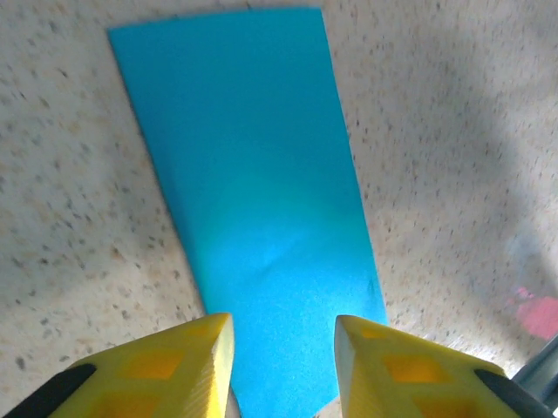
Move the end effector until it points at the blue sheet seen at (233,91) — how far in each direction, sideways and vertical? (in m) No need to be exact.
Roughly 0.02 meters to the left and 0.05 meters up.
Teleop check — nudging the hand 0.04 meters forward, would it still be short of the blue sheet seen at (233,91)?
Yes.
